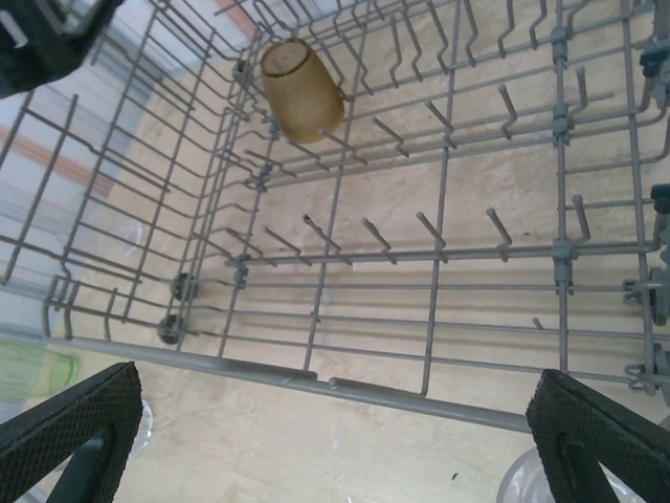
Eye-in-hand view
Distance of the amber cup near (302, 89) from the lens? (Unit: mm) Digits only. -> 378
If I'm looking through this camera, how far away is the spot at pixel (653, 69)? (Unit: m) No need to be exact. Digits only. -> 0.22
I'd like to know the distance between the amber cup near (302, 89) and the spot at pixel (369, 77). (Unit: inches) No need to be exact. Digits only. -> 6
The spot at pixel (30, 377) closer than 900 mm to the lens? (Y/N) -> Y.
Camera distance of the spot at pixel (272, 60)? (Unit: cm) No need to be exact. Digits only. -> 38
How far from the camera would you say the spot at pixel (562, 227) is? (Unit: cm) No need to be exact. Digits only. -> 29
